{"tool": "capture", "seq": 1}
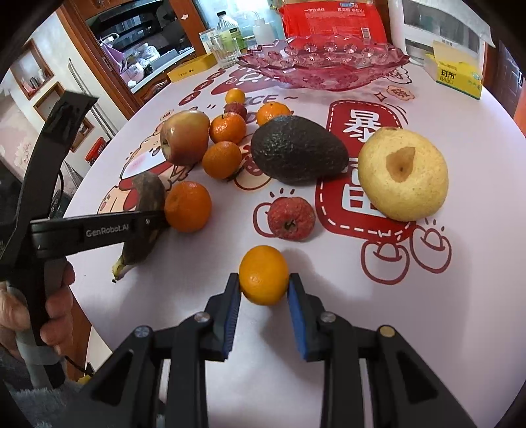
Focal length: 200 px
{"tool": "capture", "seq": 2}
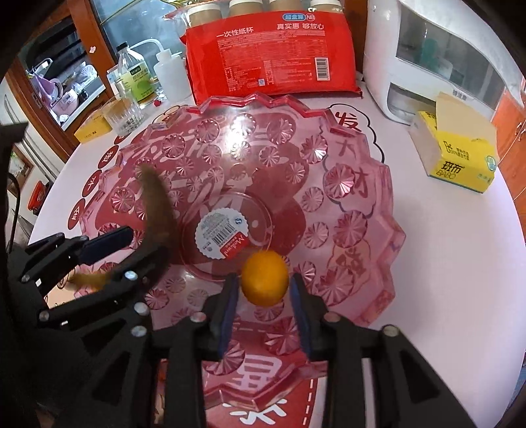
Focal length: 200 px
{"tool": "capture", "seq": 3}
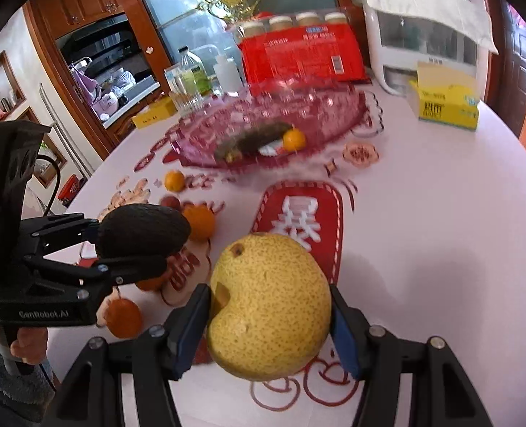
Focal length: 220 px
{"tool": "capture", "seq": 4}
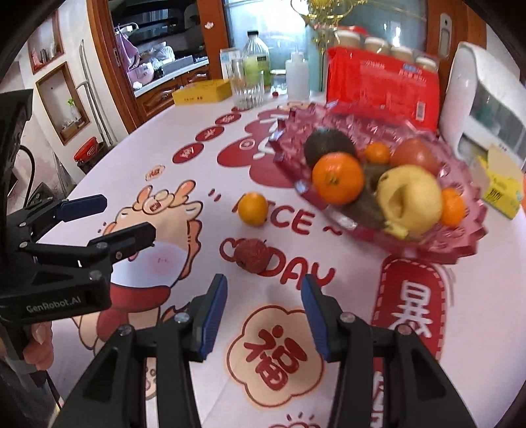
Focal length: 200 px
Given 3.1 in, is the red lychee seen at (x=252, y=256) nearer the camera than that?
No.
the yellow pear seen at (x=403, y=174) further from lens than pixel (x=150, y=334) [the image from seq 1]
Yes.
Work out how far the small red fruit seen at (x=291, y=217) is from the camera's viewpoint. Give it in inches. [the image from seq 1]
5.1 in, roughly.
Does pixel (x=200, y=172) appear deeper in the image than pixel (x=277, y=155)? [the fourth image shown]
Yes.
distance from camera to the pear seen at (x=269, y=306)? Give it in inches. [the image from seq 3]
I'd estimate 3.4 in.
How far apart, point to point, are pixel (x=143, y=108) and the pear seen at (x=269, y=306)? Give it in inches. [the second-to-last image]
The distance is about 72.6 in.
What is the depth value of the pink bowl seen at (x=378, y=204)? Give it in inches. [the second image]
Its depth is about 4.6 in.
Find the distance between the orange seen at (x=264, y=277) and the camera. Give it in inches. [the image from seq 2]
Maybe 4.2 in.
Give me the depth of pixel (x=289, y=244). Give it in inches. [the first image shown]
It's 6.0 in away.
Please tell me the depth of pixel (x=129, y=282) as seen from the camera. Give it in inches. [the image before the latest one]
Its depth is about 4.7 in.
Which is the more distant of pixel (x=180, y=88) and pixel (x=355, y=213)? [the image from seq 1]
My answer is pixel (x=180, y=88).
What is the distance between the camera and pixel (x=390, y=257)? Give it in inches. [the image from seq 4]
7.0 in, roughly.
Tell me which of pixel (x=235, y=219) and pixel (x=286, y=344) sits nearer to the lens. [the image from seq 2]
Looks like pixel (x=286, y=344).
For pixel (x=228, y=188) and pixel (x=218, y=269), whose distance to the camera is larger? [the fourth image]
That's pixel (x=228, y=188).
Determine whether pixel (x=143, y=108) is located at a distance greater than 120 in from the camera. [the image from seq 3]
No.
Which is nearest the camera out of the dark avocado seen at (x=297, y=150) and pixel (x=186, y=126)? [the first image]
It's the dark avocado seen at (x=297, y=150).
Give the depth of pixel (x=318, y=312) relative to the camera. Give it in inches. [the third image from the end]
It's about 3.2 in away.
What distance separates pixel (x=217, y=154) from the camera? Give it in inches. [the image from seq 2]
Approximately 8.6 in.
